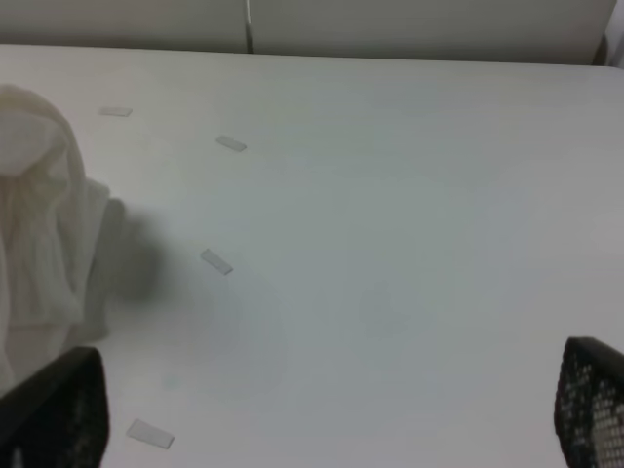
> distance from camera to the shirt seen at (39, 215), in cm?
33.3 cm or so.
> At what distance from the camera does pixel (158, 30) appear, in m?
0.684 m from the camera.
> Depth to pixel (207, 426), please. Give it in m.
Roughly 0.324 m.
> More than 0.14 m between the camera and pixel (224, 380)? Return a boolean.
True
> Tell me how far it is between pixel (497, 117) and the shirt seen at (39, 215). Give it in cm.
Straight line: 42.4 cm.
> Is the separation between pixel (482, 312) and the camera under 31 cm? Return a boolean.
False
